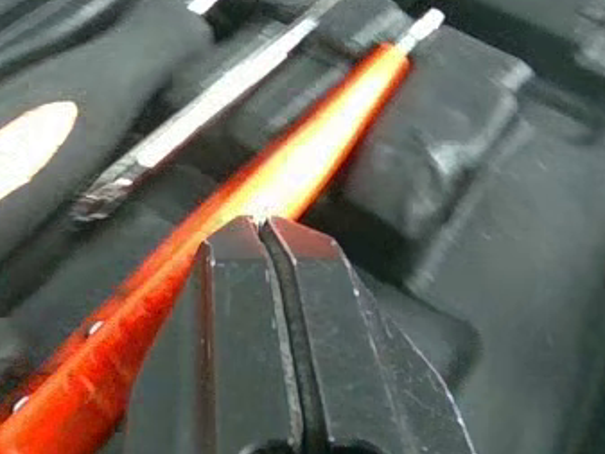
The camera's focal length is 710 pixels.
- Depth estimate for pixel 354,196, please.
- 123 millimetres
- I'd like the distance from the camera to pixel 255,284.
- 73 millimetres
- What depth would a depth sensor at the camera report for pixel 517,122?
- 155 millimetres
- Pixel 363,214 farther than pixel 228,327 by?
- 55 millimetres
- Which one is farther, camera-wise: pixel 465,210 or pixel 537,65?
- pixel 537,65
